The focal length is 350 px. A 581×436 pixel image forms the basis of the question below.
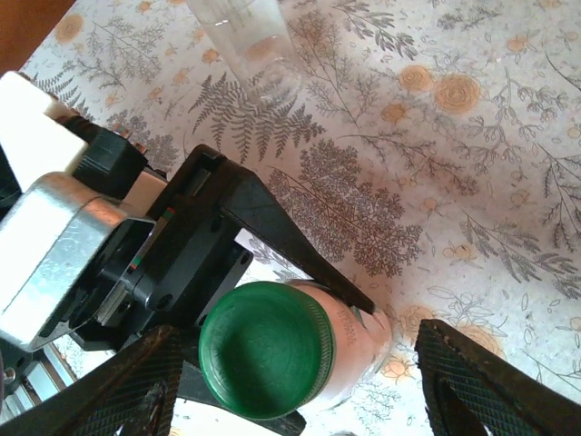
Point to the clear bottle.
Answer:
(245, 46)

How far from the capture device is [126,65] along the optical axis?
433 millimetres

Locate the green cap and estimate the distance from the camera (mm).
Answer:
(266, 348), 104 mm

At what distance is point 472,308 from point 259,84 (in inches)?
11.34

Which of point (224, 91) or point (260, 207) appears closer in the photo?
point (260, 207)

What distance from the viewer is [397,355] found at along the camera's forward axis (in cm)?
27.7

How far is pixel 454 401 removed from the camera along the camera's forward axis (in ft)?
0.27

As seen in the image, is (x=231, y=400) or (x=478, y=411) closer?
(x=478, y=411)

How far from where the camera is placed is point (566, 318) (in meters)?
0.25

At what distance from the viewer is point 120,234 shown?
104 millimetres

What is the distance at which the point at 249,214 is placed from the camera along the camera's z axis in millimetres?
147

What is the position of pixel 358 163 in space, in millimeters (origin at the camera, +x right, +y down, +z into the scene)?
(60, -52, 323)

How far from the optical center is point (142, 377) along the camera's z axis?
0.240 ft

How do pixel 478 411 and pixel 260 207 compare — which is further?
pixel 260 207

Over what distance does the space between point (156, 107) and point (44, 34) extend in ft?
0.84

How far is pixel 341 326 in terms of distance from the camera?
128 mm

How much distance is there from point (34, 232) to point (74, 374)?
13.49 inches

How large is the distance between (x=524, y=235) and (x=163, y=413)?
11.24 inches

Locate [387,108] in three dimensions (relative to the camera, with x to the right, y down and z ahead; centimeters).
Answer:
(8.9, -10.5, 32.8)
